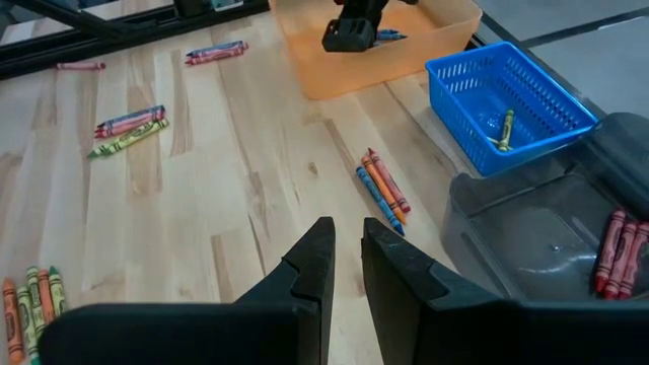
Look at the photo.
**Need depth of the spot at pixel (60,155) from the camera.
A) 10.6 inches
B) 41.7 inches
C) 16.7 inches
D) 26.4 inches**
C

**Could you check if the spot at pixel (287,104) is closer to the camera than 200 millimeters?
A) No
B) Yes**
A

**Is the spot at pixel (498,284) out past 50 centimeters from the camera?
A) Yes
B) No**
B

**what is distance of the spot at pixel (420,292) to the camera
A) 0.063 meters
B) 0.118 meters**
A

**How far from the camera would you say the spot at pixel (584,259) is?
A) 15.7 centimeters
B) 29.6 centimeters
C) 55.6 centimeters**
B

